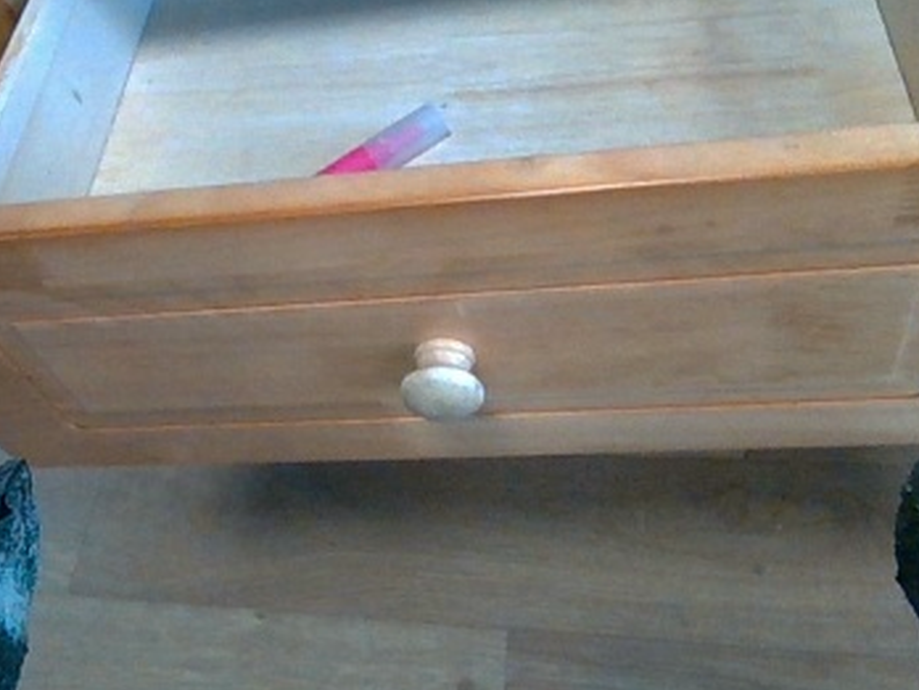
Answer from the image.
Input: Is the target, the drawer @ (761,191), left or right of where the fingers are?
Output: right
Input: How far is the fingertip position from the pink marker in meters?
Output: 0.34 m
Input: Along the approach direction, how far must the gripper still advance to reach the drawer @ (761,191) in meters?
Output: 0.15 m
